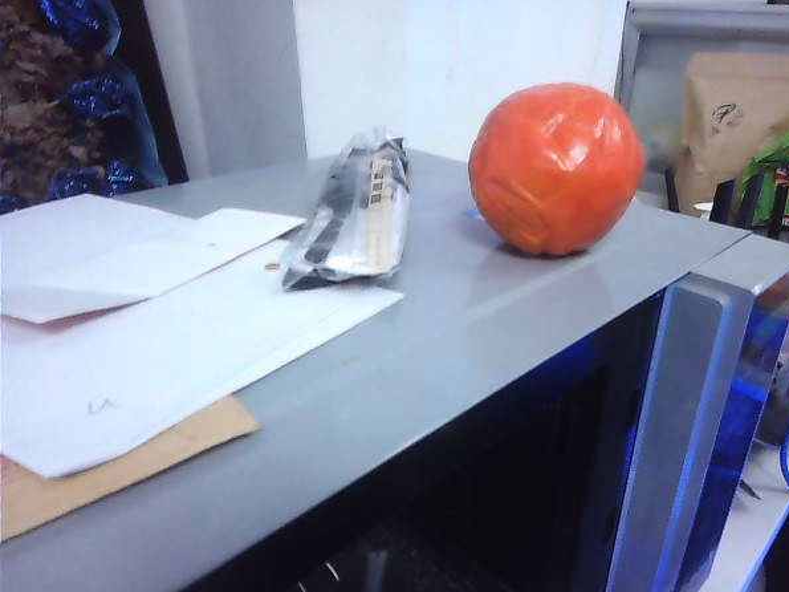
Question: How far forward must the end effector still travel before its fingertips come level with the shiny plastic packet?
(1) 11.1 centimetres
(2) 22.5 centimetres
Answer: 2

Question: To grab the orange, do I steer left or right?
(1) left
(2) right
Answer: 2

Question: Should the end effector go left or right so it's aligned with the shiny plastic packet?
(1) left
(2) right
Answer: 1

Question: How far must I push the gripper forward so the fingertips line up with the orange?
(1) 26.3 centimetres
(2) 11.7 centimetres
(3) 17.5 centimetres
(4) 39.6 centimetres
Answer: 3

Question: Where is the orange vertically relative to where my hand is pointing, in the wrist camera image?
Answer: 1.5 centimetres up

